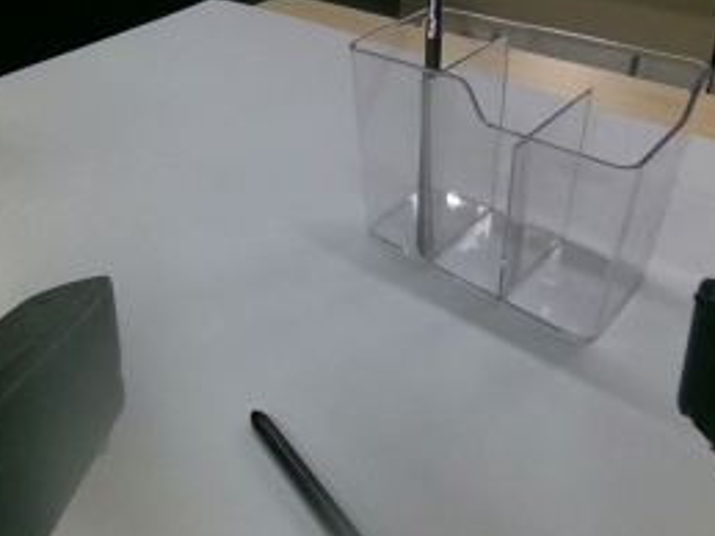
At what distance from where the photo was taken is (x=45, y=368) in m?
0.070

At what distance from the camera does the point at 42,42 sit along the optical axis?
0.841m

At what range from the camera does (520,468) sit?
211mm

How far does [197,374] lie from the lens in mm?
253

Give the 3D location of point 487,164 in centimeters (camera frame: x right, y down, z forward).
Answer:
(5.0, -4.0, 23.1)

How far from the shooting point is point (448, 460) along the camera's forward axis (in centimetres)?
21.5

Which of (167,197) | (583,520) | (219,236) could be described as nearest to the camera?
(583,520)

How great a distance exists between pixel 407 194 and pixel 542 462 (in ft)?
0.419

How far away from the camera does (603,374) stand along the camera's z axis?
23.8 cm

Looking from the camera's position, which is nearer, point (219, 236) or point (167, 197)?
point (219, 236)

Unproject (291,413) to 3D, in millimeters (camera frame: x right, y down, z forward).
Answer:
(-26, 57, 236)

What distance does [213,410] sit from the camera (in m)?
0.239

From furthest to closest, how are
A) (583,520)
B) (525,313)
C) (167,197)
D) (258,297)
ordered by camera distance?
(167,197), (258,297), (525,313), (583,520)

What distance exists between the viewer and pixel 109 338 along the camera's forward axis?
8.5 centimetres

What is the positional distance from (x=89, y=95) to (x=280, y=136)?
190 millimetres

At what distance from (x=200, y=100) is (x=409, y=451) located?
0.335 metres

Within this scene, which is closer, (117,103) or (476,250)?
(476,250)

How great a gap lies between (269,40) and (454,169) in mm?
354

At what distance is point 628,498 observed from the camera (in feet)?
0.655

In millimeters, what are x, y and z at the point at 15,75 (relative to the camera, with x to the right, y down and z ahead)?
(-308, -173, 526)

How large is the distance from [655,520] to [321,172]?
249mm

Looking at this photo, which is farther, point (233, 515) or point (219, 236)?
point (219, 236)

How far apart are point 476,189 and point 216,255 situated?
0.467 ft
